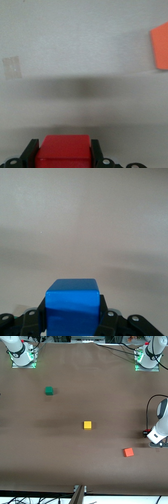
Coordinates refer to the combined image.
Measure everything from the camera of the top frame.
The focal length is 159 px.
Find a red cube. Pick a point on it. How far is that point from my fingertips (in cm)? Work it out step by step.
Where the fingertips would meet: at (64, 147), depth ~ 16.4 cm
Red cube: at (62, 156), depth ~ 13.3 cm
Forward = object depth - fingertip depth = 13.3 - 16.4 = -3.1 cm
Right of the fingertips ~ 0.1 cm
Down from the fingertips ~ -0.5 cm
Straight-line distance = sqrt(forward**2 + right**2 + down**2) = sqrt((-3.1)**2 + 0.1**2 + (-0.5)**2) = 3.1 cm
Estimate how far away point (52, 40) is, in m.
0.203
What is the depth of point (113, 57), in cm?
20.2
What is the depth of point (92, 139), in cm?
15.5
